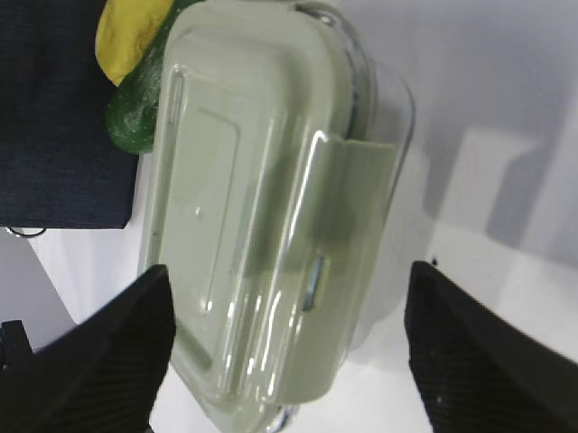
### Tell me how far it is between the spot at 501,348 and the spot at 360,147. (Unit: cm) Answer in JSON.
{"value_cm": 5.7}

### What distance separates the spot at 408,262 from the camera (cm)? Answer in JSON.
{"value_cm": 16.3}

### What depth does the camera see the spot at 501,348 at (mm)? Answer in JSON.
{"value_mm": 78}

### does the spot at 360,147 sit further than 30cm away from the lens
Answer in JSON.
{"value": false}

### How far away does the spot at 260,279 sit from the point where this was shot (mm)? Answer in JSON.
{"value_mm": 133}

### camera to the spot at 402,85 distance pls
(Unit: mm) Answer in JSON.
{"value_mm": 164}

